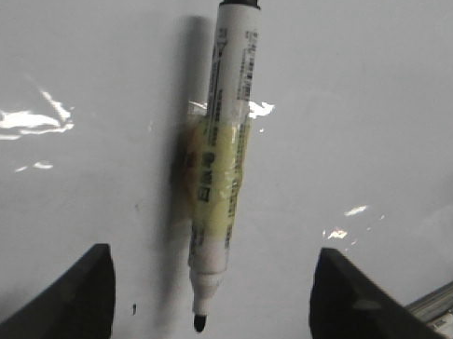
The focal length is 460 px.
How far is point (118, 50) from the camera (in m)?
0.161
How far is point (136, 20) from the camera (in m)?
0.163
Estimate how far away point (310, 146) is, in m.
0.222
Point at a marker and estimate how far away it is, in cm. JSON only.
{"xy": [218, 145], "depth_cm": 17.1}
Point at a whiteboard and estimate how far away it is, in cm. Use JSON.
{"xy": [64, 54], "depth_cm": 15.0}
